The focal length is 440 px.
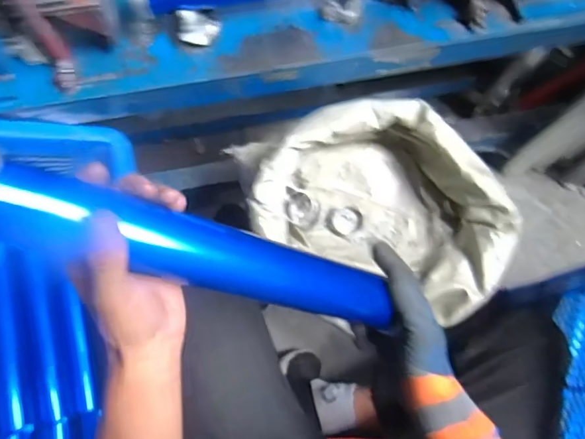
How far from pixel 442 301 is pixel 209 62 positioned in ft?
1.576

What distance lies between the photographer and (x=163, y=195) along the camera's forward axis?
30.5cm

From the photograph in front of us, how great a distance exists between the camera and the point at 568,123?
0.879 m

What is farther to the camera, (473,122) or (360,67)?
(473,122)

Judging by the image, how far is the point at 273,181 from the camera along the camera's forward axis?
2.157 feet

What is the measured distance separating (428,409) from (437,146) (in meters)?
0.403

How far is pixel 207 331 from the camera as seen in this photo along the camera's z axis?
0.499 meters

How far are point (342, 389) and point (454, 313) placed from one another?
244 mm

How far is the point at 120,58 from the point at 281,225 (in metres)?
0.328

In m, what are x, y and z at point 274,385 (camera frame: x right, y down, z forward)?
(-0.022, 0.204, 0.537)

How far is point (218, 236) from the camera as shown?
1.169ft

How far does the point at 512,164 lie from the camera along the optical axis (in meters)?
1.048

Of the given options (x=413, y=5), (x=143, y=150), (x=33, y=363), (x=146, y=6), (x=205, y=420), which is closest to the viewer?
(x=205, y=420)

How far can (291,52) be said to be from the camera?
0.613 m

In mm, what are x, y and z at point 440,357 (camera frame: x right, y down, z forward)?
(139, 130, 411)

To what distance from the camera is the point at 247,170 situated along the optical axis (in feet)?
2.419

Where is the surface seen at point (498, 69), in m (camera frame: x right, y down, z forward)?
(0.459, -0.334, 0.972)

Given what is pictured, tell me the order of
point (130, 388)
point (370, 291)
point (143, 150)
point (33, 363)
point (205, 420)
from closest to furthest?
point (130, 388), point (370, 291), point (205, 420), point (33, 363), point (143, 150)

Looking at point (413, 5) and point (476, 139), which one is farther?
point (476, 139)

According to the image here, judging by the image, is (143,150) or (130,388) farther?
(143,150)

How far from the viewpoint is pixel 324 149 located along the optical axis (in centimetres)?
73.8

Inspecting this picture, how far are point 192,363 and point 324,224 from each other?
35.0 centimetres

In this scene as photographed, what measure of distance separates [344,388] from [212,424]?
0.324 metres
